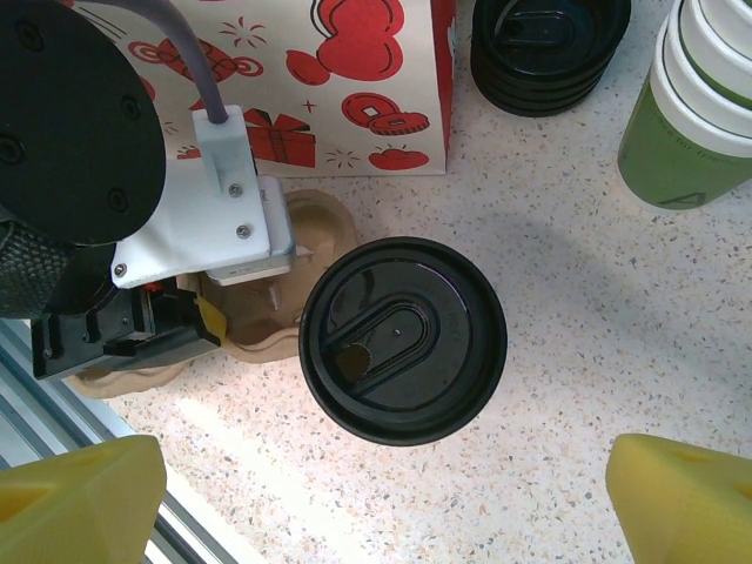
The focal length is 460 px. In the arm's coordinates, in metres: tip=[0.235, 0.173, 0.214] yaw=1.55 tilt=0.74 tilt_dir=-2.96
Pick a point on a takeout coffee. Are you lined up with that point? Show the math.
Takeout coffee: pixel (402, 341)
Where the gripper would land if it went straight down: (426, 435)
Error right in the picture ≈ -0.008 m
Error up in the picture ≈ 0.037 m
Picture right, in the arm's axes = (cos(yaw), sin(yaw)) = (cos(1.55), sin(1.55)) = (0.021, 1.000)
Picture up, in the arm's axes = (-sin(yaw), cos(yaw)) = (-1.000, 0.021)
Move = error right · picture right + error up · picture up = -0.008 · (0.021, 1.000) + 0.037 · (-1.000, 0.021) = (-0.037, -0.007) m
New position = tip + move = (0.235, 0.173) + (-0.037, -0.007) = (0.198, 0.166) m
Length of the move = √((-0.037)² + (-0.007)²) = 0.038 m
Lined up (within 0.02 m)? 0.038 ≥ 0.02, so no
